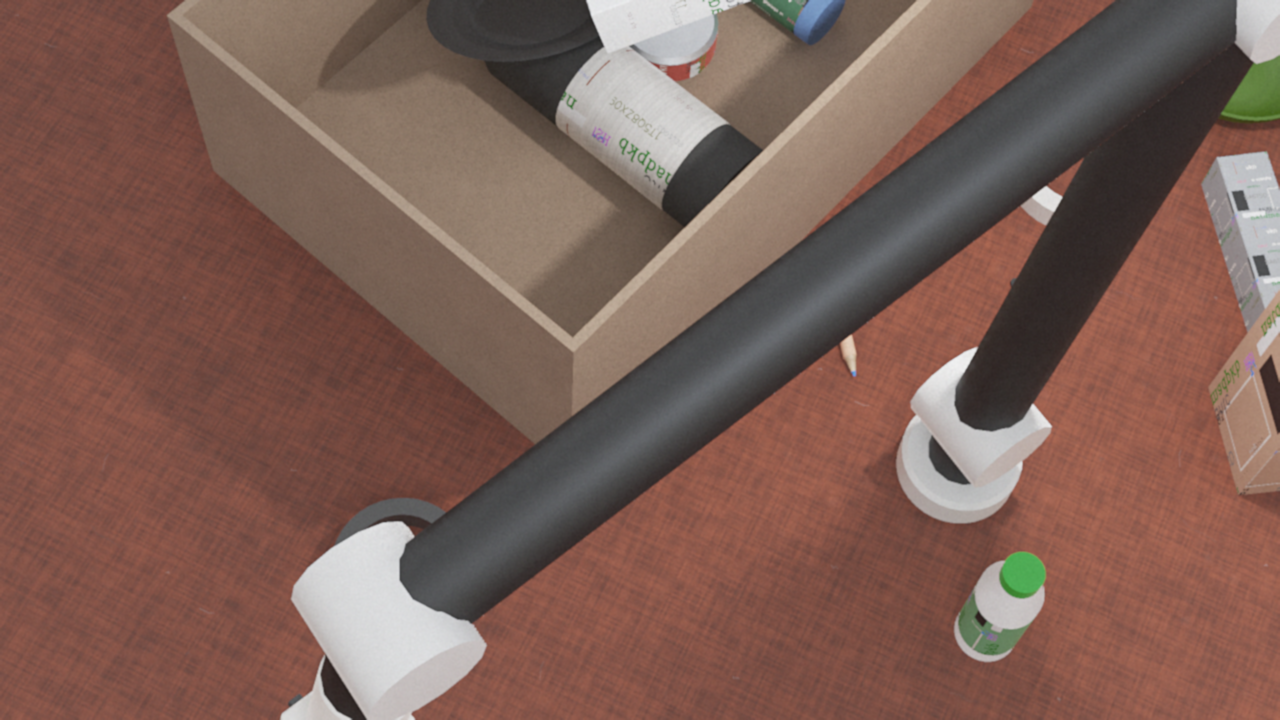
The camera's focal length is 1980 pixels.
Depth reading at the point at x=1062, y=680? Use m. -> Seen from the camera, the point at x=1062, y=680 lies at a depth of 1.48 metres.
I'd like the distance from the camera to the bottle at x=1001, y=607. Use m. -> The bottle at x=1001, y=607 appears at a camera distance of 1.39 metres.
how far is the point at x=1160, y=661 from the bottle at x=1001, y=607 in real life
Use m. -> The 3D distance between the bottle at x=1001, y=607 and the point at x=1160, y=661 comes to 0.18 metres.
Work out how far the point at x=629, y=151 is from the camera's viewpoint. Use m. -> The distance from the camera to the point at x=629, y=151 is 1.58 metres.
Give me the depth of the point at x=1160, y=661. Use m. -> The estimated depth of the point at x=1160, y=661 from the camera is 1.49 metres.
